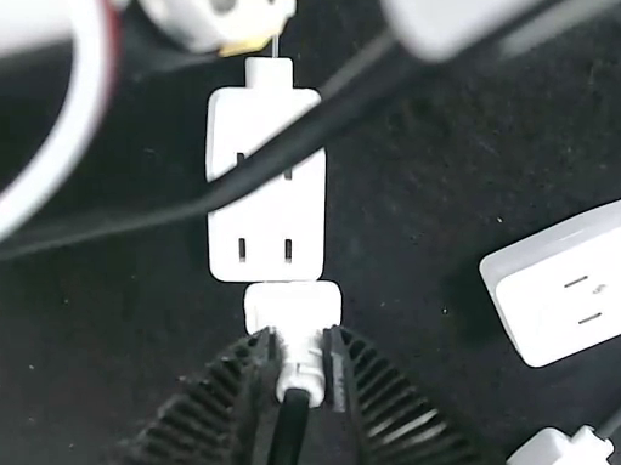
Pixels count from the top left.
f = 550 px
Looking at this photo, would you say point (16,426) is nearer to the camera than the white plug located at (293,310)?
No
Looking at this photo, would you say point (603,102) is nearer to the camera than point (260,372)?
No
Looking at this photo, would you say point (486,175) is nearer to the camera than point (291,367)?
No
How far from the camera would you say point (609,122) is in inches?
Roughly 5.5 inches
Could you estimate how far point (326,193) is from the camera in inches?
Roughly 6.0 inches
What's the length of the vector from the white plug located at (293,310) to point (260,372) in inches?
Roughly 0.9 inches
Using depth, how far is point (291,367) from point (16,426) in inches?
Roughly 5.3 inches
